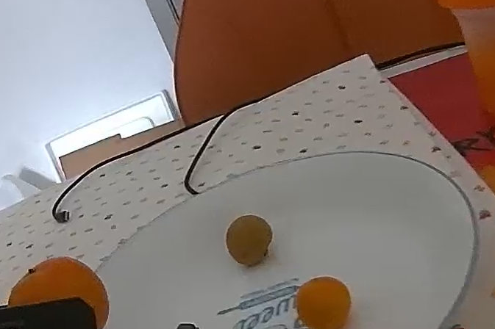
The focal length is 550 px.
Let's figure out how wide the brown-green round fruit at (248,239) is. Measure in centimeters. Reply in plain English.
Width-wise, the brown-green round fruit at (248,239) comes in at 2.6 cm.

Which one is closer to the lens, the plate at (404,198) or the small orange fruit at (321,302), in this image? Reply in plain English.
For the plate at (404,198) versus the small orange fruit at (321,302), closer to the camera is the small orange fruit.

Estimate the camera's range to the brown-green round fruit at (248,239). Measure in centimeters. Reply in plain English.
The brown-green round fruit at (248,239) has a depth from the camera of 30.8 cm.

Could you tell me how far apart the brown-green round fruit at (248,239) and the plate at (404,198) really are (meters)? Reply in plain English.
The brown-green round fruit at (248,239) and the plate at (404,198) sit about 0.089 m from each other.

